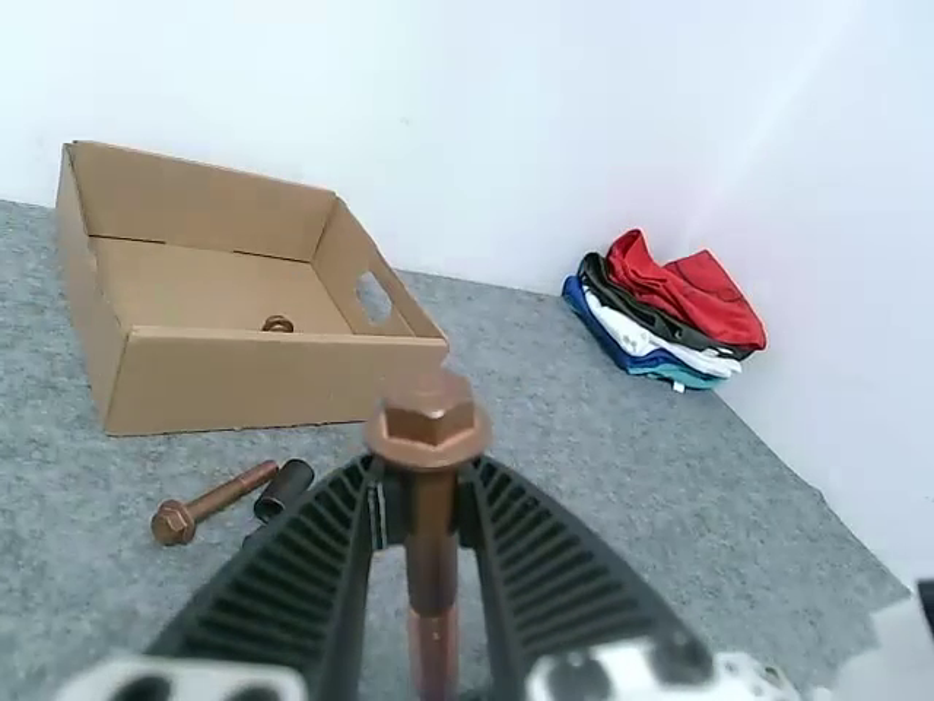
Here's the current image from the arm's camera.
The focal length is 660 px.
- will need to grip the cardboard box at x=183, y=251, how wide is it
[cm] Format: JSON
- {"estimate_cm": 20.1}
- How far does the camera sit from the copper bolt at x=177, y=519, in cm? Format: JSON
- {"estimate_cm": 28.5}
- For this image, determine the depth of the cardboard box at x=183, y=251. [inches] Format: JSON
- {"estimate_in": 18.7}
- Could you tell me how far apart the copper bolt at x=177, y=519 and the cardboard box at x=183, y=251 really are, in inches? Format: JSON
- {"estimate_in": 9.9}
